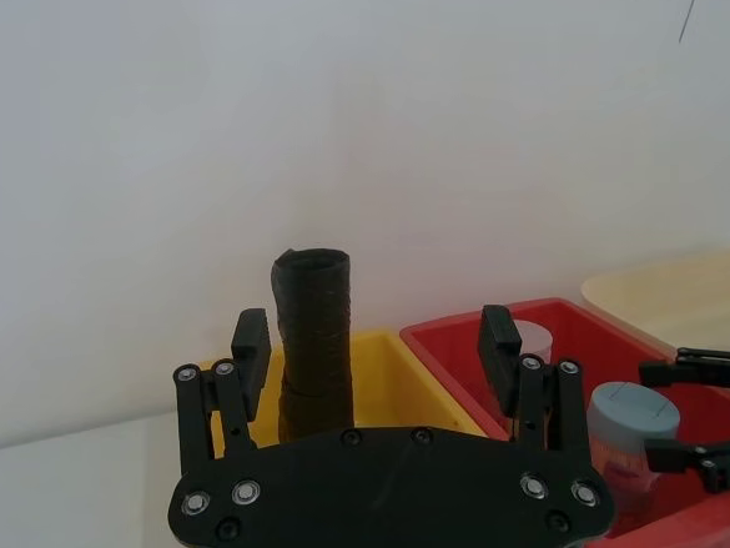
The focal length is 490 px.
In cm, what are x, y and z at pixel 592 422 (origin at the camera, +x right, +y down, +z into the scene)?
(15.1, 9.9, 32.5)

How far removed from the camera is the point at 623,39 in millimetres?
463

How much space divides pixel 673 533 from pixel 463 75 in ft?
1.179

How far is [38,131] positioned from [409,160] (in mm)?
284

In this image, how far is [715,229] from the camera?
60.4cm

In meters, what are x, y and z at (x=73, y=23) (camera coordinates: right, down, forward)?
(-0.195, -0.167, 0.324)

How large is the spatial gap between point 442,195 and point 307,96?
6.02 inches

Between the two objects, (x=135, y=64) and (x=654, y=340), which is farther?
(x=654, y=340)

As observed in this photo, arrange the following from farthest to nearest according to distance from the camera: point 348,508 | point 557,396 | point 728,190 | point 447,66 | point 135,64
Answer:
point 728,190 → point 447,66 → point 135,64 → point 557,396 → point 348,508

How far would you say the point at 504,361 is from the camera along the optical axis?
0.158 meters

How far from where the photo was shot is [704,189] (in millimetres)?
572

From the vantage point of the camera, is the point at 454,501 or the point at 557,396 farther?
the point at 557,396

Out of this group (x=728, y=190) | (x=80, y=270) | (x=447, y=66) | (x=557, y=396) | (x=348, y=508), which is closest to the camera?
(x=348, y=508)

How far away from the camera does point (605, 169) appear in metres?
0.515

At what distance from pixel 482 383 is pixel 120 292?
0.329 metres

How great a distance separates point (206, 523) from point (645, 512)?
1.096 ft

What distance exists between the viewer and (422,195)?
45.1 cm

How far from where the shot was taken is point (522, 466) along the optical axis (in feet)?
0.359

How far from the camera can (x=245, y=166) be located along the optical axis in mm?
379

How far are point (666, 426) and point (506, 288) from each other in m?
0.240

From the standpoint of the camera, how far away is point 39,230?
359 mm

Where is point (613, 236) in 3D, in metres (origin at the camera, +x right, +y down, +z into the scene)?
(0.280, -0.042, 0.556)

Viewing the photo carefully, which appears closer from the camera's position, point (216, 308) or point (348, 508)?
point (348, 508)
